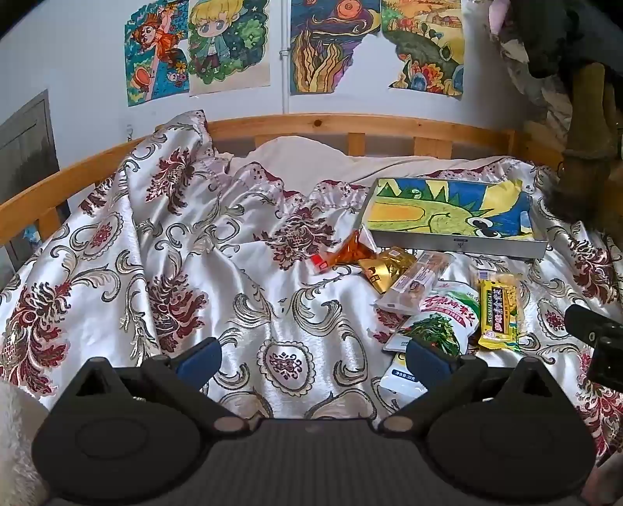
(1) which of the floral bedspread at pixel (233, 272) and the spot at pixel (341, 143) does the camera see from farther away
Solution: the spot at pixel (341, 143)
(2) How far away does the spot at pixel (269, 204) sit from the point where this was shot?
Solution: 0.590 m
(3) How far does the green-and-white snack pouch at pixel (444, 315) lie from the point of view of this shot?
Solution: 0.304 m
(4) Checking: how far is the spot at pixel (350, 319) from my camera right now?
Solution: 0.327 m
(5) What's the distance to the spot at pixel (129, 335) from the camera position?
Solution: 0.237 m
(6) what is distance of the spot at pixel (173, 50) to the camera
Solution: 0.627 m
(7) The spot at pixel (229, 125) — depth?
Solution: 0.730 m
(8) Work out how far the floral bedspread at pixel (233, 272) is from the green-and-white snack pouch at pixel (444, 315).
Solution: 0.263 m
